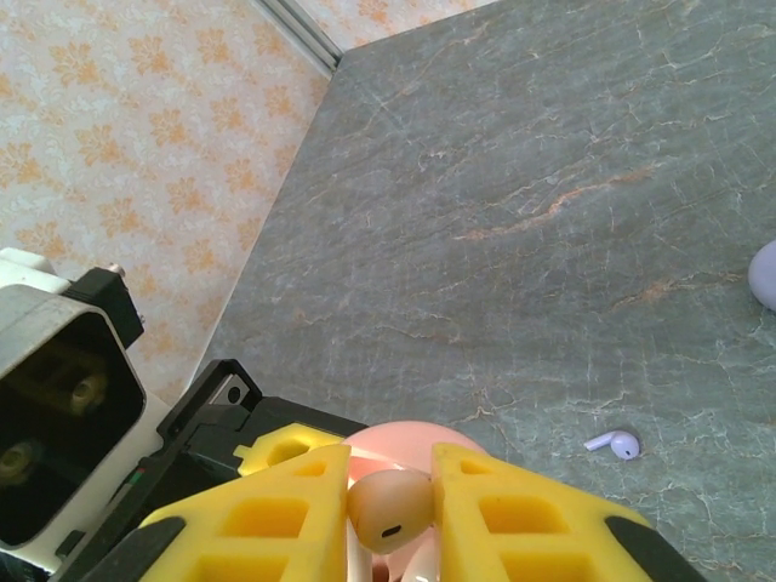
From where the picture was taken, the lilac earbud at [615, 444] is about 11.5 in away.
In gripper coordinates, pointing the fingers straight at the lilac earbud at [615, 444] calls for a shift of 5.4 in to the right and 5.7 in down.
